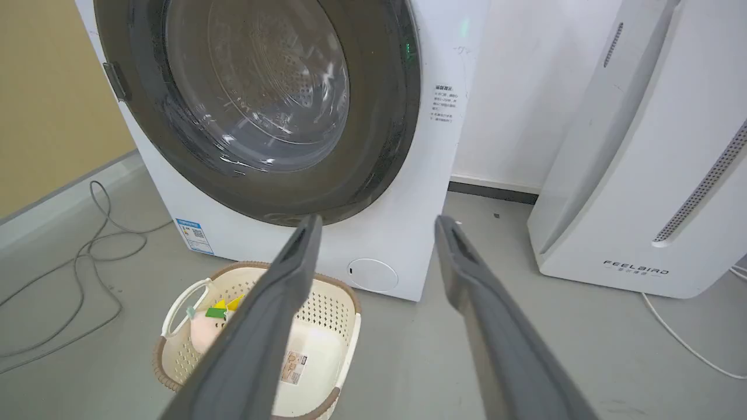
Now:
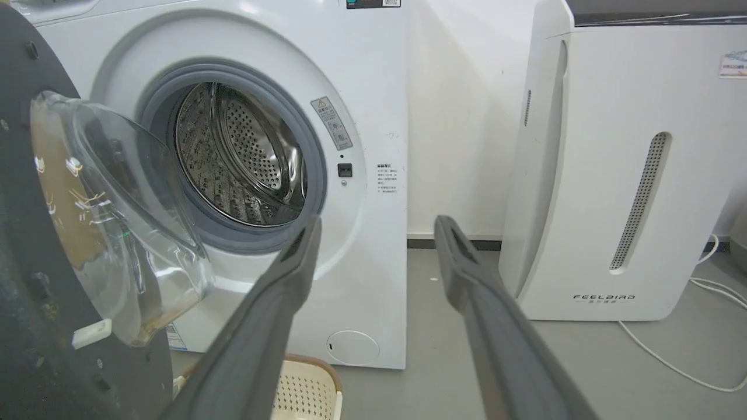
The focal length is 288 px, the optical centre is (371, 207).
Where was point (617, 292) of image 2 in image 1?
[652, 265]
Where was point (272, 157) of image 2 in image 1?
[305, 71]
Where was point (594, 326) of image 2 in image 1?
[615, 294]
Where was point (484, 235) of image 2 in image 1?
[519, 186]
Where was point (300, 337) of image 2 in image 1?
[323, 259]
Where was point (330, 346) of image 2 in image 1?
[350, 271]
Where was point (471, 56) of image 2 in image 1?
out of view
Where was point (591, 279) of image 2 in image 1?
[629, 247]
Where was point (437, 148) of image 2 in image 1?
[490, 82]
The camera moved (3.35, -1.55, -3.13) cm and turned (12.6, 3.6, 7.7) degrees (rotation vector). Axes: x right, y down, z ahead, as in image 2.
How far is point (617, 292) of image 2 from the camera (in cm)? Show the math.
Match in image 1: (652, 265)
Lens distortion: too large to triangulate
Depth ≈ 65.6 cm
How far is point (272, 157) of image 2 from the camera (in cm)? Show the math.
Match in image 1: (305, 71)
Lens distortion: small
Without the rotation = (305, 71) rotated by (-12.6, -3.6, -7.7) degrees = (278, 151)
Disparity in x = 278 − 272 = 6 px, too small to triangulate
Depth ≈ 86.4 cm
